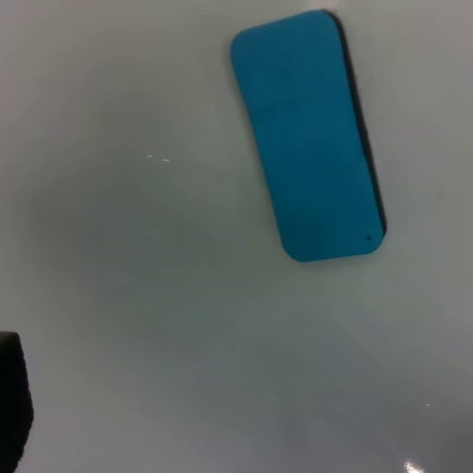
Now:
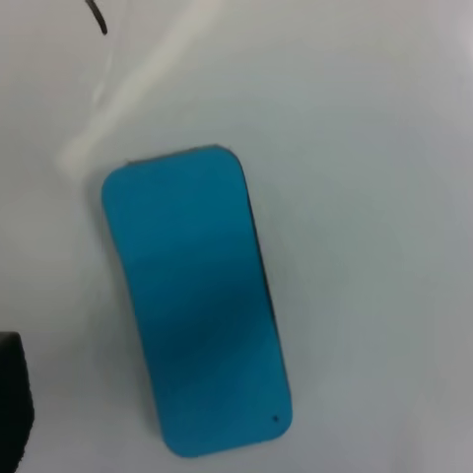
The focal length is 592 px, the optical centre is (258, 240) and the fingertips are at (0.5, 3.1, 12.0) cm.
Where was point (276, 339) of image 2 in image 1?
[369, 173]
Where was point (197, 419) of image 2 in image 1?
[307, 232]
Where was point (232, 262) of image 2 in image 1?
[330, 105]
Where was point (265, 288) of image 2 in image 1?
[359, 127]
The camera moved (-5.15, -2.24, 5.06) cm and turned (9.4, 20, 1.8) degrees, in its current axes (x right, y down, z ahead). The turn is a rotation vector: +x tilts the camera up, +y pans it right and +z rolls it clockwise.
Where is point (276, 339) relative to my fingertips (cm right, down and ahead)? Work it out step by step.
Same point in image 1: (369, 173)
Lens distortion: small
Corrected for the turn = (369, 173) rotated by (-9.4, -20, -1.8) degrees = (159, 271)
Disparity in x = 159 - 276 = -117 px
Pixels from centre = 159 - 258 = -99 px
Depth = (focal length · move right - pixels from centre · move ahead) / disparity = (592 · (-5.15) - (-99) · 5.06) / (-117) = (-3048.8 - (-500.94)) / (-117) = -2547.86 / (-117) = 21.8 cm
Right of the camera = (x - centre x) · depth / focal length = (276 - 258) · 21.8 / 592 = 0.7 cm
Down from the camera = (y - centre y) · depth / focal length = (339 - 240) · 21.8 / 592 = 3.6 cm
From the fingertips = (right, down, depth) - fingertips = (0.7, 3.6, 21.8) - (0.5, 3.1, 12.0) = (0.2, 0.5, 9.8) cm
If I closed now, would that point be between the fingertips? no
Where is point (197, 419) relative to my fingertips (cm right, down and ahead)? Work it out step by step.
Same point in image 1: (307, 232)
Lens distortion: small
Corrected for the turn = (307, 232) rotated by (-9.4, -20, -1.8) degrees = (97, 334)
Disparity in x = 97 - 197 = -100 px
Pixels from centre = 97 - 258 = -161 px
Depth = (focal length · move right - pixels from centre · move ahead) / disparity = (592 · (-5.15) - (-161) · 5.06) / (-100) = (-3048.8 - (-814.66)) / (-100) = -2234.14 / (-100) = 22.3 cm
Right of the camera = (x - centre x) · depth / focal length = (197 - 258) · 22.3 / 592 = -2.3 cm
Down from the camera = (y - centre y) · depth / focal length = (419 - 240) · 22.3 / 592 = 6.7 cm
From the fingertips = (right, down, depth) - fingertips = (-2.3, 6.7, 22.3) - (0.5, 3.1, 12.0) = (-2.8, 3.6, 10.3) cm
If I closed now, would that point be between the fingertips? no
